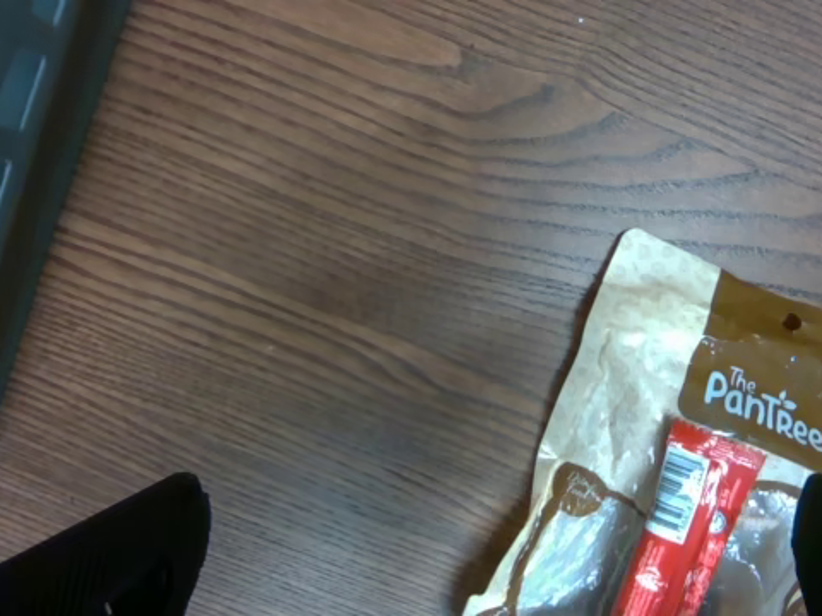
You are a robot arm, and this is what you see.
Q: How wide should I open the fingers to get around the barcode?
A: That'd be about 0.6 inches.
Q: In the real world, how long is the barcode?
A: 1.3 inches, roughly.
Q: Say the depth of the snack pouch at <706, 351>.
A: 8.6 inches, roughly.
